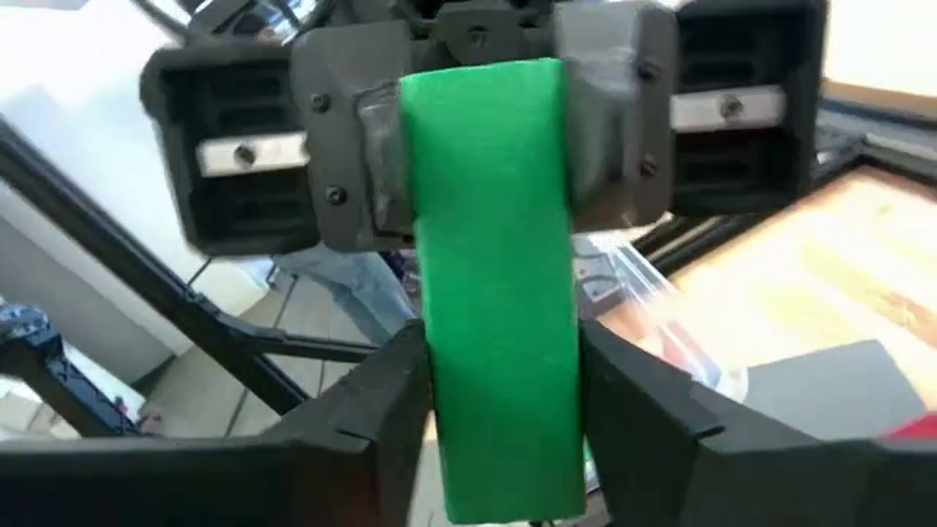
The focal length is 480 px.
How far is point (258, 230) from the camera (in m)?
0.134
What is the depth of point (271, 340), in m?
0.583
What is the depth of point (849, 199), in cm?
49.4
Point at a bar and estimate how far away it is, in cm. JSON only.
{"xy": [491, 264], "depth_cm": 9.2}
